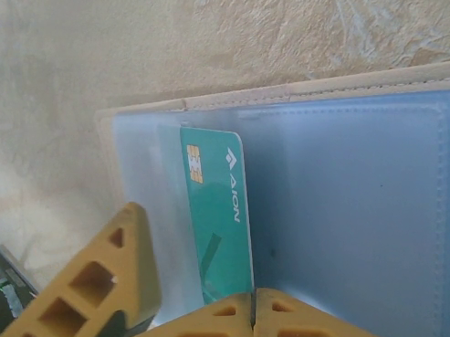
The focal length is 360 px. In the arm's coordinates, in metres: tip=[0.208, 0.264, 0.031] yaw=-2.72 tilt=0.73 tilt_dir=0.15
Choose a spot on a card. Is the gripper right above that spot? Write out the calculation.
Card: pixel (217, 226)
Where the gripper would land: (293, 281)
Gap right in the picture ≈ -0.018 m
Gap up in the picture ≈ 0.017 m
Picture right, in the arm's axes = (cos(yaw), sin(yaw)) = (cos(-2.72), sin(-2.72)) = (-0.912, -0.409)
Picture up, in the arm's axes = (-sin(yaw), cos(yaw)) = (0.409, -0.912)
Move = gap right × picture right + gap up × picture up = -0.018 × (-0.912, -0.409) + 0.017 × (0.409, -0.912) = (0.023, -0.008) m
Goal = tip + move = (0.208, 0.264) + (0.023, -0.008) = (0.231, 0.256) m
Distance to move = √(0.023² + (-0.008)²) = 0.024 m
Lined up (within 0.02 m)? 0.024 ≥ 0.02, so no
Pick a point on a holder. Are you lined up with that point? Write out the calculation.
Holder: pixel (375, 189)
Where the gripper would land: (293, 281)
Gap right in the picture ≈ 0.022 m
Gap up in the picture ≈ 0.034 m
Picture right, in the arm's axes = (cos(yaw), sin(yaw)) = (cos(-2.72), sin(-2.72)) = (-0.912, -0.409)
Picture up, in the arm's axes = (-sin(yaw), cos(yaw)) = (0.409, -0.912)
Move = gap right × picture right + gap up × picture up = 0.022 × (-0.912, -0.409) + 0.034 × (0.409, -0.912) = (-0.006, -0.040) m
Goal = tip + move = (0.208, 0.264) + (-0.006, -0.040) = (0.202, 0.224) m
Distance to move = √((-0.006)² + (-0.040)²) = 0.040 m
Lined up (within 0.02 m)? 0.040 ≥ 0.02, so no
